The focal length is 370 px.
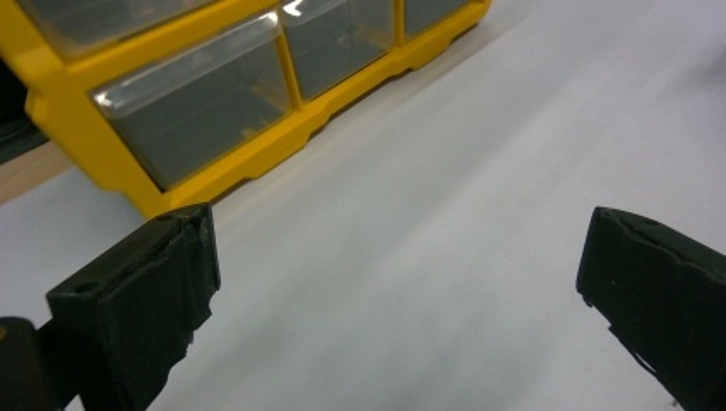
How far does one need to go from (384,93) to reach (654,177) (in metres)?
0.220

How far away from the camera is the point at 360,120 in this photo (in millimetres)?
321

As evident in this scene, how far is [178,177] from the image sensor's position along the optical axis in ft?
0.812

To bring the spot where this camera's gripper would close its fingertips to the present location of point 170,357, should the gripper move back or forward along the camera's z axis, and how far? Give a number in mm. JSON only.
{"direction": "back", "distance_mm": 44}

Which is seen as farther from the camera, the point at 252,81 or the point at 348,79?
the point at 348,79

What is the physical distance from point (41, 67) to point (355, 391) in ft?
0.684

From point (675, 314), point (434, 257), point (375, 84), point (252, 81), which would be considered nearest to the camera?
point (675, 314)

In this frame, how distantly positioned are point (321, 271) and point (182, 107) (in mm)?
131

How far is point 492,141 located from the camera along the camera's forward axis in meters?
0.292

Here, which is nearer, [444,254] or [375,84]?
[444,254]

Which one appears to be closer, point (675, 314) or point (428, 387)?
point (675, 314)

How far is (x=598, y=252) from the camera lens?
0.269ft

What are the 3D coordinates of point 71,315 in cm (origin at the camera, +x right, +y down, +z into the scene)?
(-4.4, 1.6, 5.5)

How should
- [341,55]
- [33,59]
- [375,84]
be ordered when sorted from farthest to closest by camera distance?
1. [375,84]
2. [341,55]
3. [33,59]

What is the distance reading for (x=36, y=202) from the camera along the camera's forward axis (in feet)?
0.946

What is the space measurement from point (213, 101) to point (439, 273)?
0.180 metres

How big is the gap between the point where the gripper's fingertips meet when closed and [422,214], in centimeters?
14.2

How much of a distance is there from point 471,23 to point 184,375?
1.316 feet

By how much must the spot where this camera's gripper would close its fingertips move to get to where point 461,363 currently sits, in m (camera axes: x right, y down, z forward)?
(0.041, 0.074, 0.077)

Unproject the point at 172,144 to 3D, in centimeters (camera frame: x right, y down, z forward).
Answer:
(-12.0, -3.8, 23.2)

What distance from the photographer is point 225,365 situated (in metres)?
0.199

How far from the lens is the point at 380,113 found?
325mm

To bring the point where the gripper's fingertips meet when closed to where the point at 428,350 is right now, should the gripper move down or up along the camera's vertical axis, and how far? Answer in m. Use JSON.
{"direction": "down", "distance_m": 0.069}

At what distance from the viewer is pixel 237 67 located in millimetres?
239

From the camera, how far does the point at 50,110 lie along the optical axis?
172 millimetres

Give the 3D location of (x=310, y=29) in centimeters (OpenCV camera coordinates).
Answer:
(-3.7, -12.6, 26.5)

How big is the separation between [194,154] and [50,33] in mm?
98
